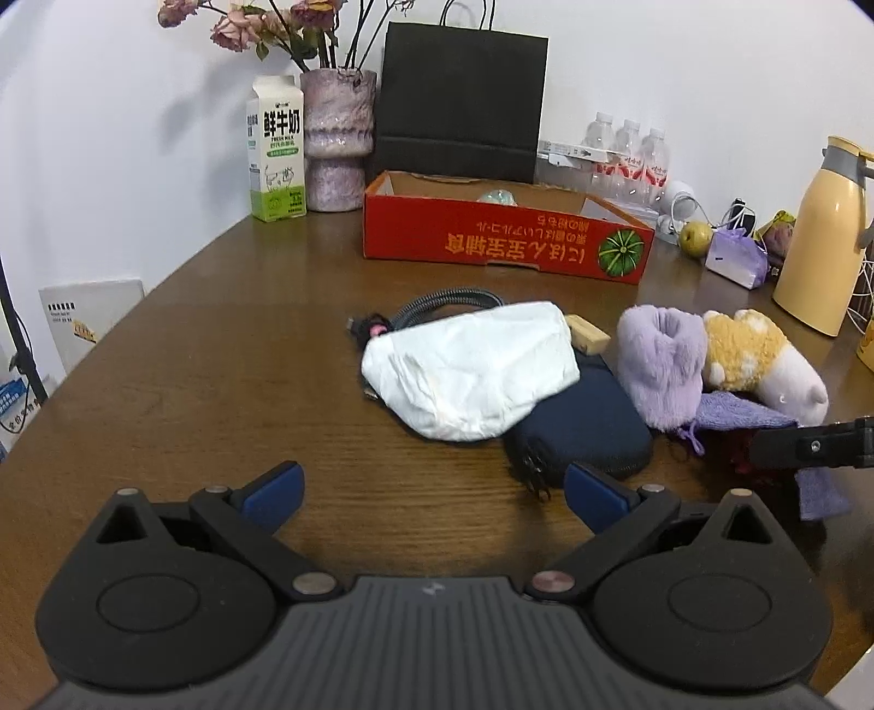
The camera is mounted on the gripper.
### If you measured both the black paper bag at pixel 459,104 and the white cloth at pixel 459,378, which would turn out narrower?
The white cloth

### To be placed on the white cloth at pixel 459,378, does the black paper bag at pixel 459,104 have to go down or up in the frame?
Down

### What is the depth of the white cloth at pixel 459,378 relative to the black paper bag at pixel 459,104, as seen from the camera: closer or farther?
Closer

